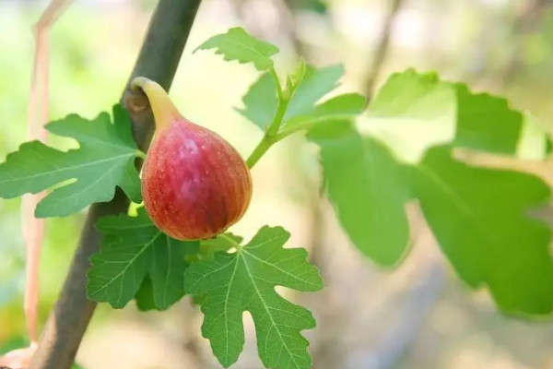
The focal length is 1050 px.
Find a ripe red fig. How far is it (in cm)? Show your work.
Position in the image: (191, 173)
Edges: (143, 77), (217, 232)
Apparent size = √((217 - 143)² + (232 - 77)²) = 172 px
Physical size ≈ 6.8 cm
Distance = focal length × physical size / apparent size = 1050 × 6.8 / 172 = 41.5 cm
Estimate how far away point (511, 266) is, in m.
0.534
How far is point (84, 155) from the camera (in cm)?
46.2
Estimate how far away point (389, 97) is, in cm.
53.3
